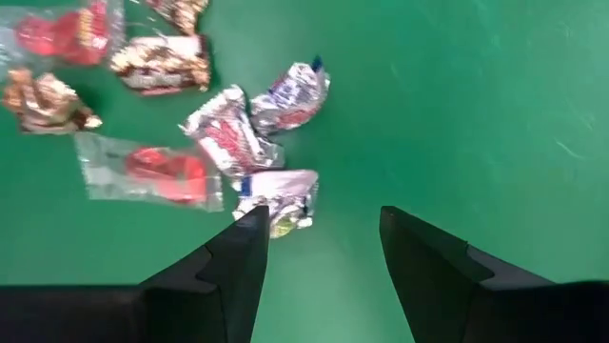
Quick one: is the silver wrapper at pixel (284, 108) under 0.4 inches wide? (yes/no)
no
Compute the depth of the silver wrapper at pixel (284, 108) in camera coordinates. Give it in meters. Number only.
0.147
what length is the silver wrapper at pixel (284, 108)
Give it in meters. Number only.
0.043
